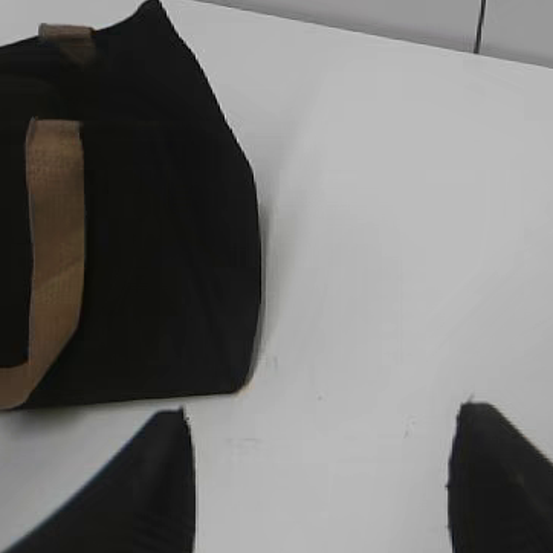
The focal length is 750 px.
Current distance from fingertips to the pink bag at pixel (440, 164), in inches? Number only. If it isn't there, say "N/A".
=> N/A
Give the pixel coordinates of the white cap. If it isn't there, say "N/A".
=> N/A
Does this frame include the bag? (Y/N)
=> Y
